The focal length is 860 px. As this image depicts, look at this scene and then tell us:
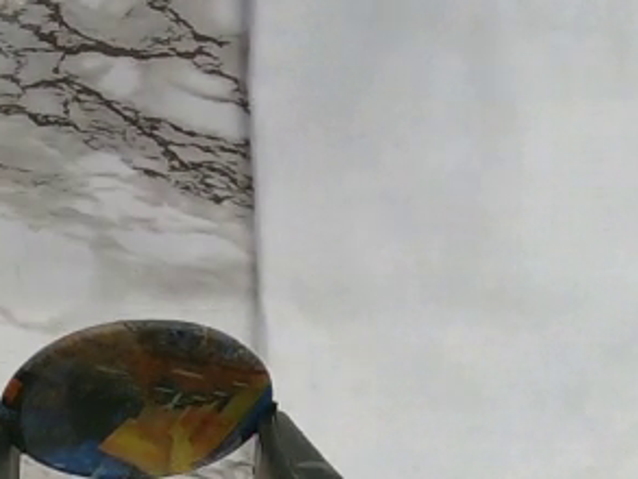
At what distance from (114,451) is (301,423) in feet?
0.339

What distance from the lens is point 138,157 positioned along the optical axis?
0.177 m

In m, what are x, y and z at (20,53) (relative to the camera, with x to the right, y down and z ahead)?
(-0.057, -0.036, 0.159)

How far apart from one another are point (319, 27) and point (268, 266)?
0.058 m

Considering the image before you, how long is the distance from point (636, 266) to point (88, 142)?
129mm

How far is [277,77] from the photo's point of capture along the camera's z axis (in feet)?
0.554

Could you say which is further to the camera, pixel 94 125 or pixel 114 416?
pixel 94 125

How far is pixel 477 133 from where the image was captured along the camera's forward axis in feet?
0.602

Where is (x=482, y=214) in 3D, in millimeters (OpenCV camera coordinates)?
(35, -5, 197)

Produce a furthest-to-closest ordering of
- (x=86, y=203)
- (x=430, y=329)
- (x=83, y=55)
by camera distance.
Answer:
(x=430, y=329)
(x=86, y=203)
(x=83, y=55)

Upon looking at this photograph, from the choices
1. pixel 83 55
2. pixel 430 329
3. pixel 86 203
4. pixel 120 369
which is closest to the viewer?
pixel 120 369

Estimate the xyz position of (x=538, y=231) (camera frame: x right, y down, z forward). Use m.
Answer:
(0.048, -0.001, 0.202)

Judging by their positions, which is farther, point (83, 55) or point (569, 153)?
point (569, 153)

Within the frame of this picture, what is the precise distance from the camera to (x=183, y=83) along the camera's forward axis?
0.168m

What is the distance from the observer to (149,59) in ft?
0.538

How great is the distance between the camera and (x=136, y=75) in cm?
16.6

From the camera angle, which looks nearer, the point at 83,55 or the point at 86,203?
the point at 83,55

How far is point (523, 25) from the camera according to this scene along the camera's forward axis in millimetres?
170

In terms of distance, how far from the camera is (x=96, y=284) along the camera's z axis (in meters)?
0.197

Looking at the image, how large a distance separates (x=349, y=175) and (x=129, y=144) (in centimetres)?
4.7

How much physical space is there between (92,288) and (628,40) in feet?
0.403

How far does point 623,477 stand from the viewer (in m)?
0.268

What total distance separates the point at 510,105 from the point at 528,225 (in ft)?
0.104
